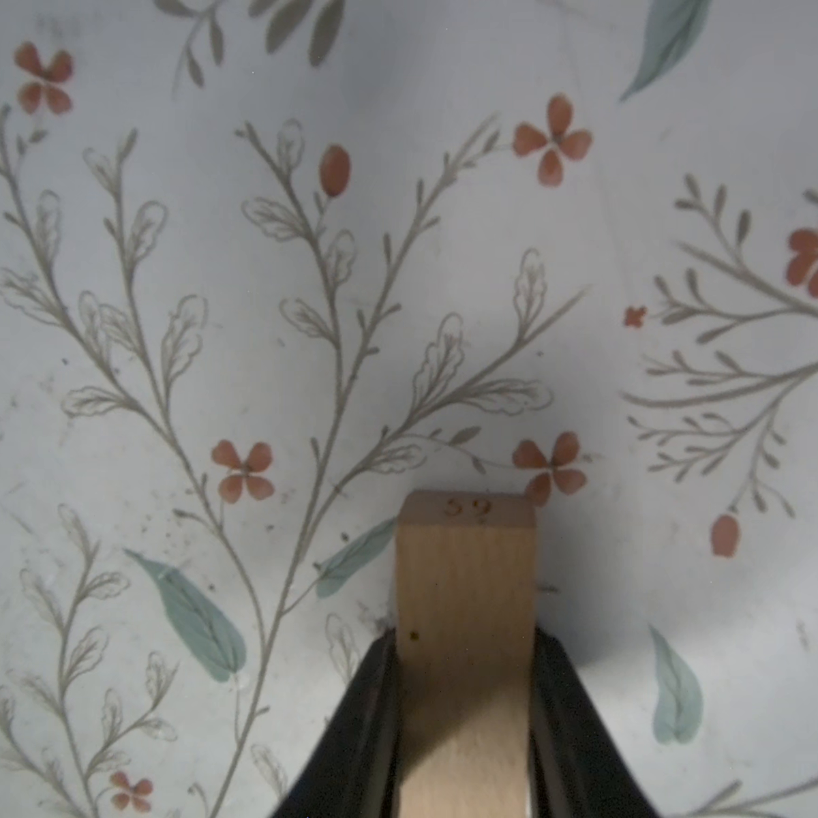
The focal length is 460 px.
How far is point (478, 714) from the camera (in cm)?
8.6
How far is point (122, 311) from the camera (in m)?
0.091
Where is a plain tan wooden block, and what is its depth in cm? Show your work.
Location: (465, 538)
Endpoints: (398, 654), (532, 654)
Span in the image = 532 - 398 = 134 px
Physical span ~ 2.5 cm
Depth = focal length * physical span / span in the image = 460 * 2.5 / 134 = 8.6 cm
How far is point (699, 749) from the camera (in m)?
0.099
